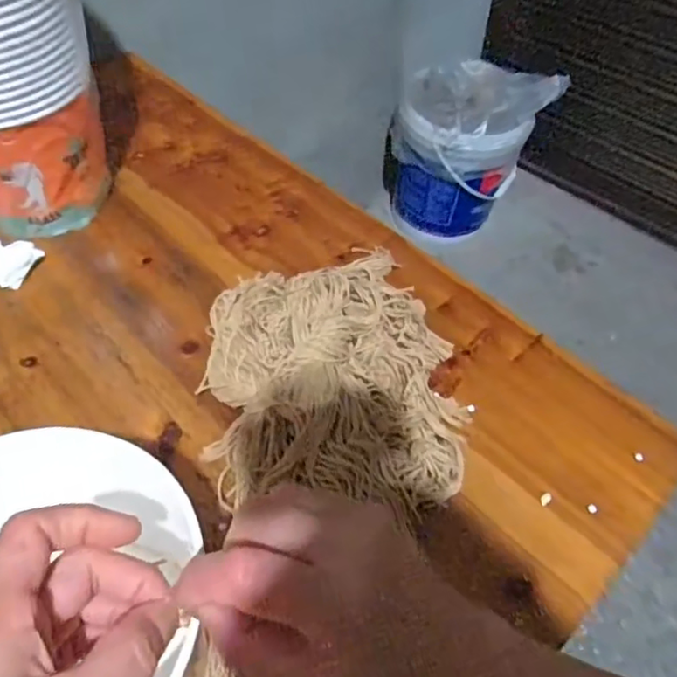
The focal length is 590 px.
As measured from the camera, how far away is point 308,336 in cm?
44.0

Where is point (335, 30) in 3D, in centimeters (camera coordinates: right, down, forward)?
(-0.6, -69.3, 126.5)

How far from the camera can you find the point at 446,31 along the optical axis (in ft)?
4.86

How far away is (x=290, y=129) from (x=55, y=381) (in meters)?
1.05

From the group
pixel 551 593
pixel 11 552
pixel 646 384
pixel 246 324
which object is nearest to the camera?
pixel 11 552

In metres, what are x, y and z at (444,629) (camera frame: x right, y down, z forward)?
(0.060, 0.164, 0.349)

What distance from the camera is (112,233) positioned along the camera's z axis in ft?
1.93

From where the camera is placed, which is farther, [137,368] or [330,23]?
[330,23]

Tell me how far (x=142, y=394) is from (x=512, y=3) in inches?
58.49

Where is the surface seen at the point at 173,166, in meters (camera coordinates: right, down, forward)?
(-0.188, -0.198, 0.655)

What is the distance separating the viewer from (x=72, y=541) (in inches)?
9.36

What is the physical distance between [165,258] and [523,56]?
1.34 metres

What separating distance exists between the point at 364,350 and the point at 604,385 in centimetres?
20.0

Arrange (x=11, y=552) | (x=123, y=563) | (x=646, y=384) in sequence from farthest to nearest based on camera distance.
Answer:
(x=646, y=384) → (x=123, y=563) → (x=11, y=552)

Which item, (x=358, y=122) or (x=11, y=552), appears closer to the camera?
(x=11, y=552)

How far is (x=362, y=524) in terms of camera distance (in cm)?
37.8

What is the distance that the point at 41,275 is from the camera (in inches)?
21.68

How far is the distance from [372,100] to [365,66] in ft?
0.31

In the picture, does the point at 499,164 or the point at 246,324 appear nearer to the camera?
the point at 246,324

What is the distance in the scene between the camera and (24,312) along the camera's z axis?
0.53 meters

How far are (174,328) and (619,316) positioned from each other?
4.122 ft

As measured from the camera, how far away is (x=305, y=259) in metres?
0.57

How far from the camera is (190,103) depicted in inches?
29.31
